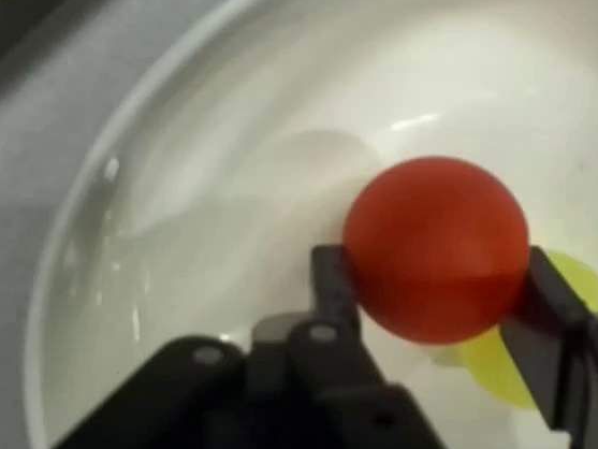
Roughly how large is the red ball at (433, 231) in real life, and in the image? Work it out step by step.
Real size ≈ 3.7 cm
Edge pixels: (416, 159), (461, 341)
Apparent size = √((461 − 416)² + (341 − 159)²) = 187 px
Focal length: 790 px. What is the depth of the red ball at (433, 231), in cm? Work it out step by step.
Depth = focal length × real size ÷ apparent size = 790 × 3.7 ÷ 187 = 15.6 cm
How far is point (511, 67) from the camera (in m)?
0.19
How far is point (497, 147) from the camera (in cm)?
20.0
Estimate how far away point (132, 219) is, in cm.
16.5
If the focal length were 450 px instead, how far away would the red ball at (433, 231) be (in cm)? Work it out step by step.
Depth = focal length × real size ÷ apparent size = 450 × 3.7 ÷ 187 = 8.9 cm
